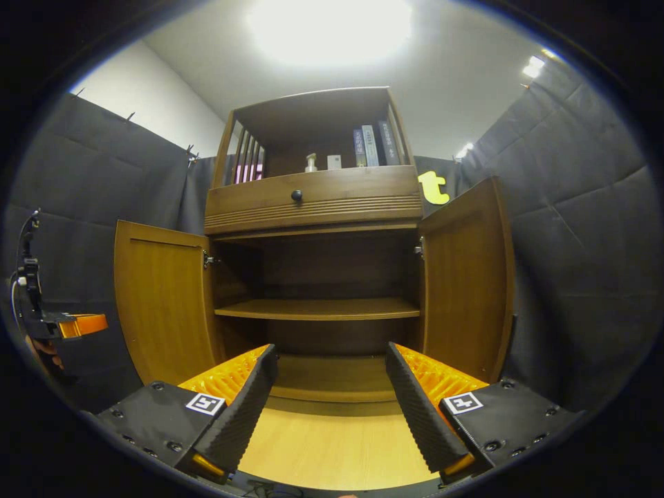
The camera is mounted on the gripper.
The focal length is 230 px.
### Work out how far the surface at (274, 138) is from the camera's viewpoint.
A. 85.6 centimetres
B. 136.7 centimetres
A. 85.6 centimetres

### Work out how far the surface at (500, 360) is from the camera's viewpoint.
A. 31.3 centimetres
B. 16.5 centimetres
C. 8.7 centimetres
B. 16.5 centimetres

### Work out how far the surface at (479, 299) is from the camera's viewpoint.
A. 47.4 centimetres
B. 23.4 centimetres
B. 23.4 centimetres

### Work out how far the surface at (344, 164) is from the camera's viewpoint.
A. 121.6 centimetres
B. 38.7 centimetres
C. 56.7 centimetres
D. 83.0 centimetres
D. 83.0 centimetres

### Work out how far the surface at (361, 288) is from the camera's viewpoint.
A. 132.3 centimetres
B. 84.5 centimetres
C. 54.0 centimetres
B. 84.5 centimetres

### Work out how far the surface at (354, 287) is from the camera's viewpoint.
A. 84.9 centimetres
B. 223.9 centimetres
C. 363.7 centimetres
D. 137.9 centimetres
A. 84.9 centimetres

